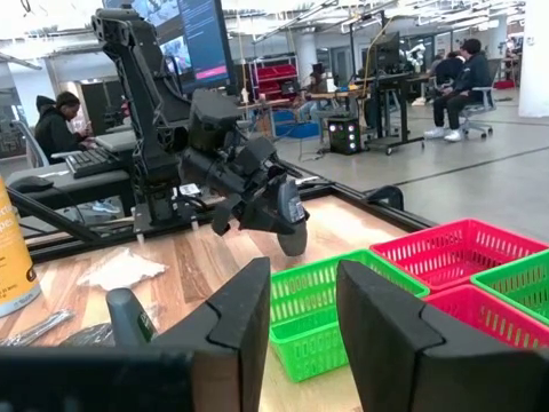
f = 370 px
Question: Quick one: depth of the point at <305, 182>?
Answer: 88.8 cm

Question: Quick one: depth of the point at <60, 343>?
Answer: 42.0 cm

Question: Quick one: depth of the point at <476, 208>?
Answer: 295.6 cm

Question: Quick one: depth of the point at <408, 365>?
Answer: 6.2 cm

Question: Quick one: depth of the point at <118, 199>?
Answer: 112.8 cm

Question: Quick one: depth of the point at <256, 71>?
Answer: 523.8 cm

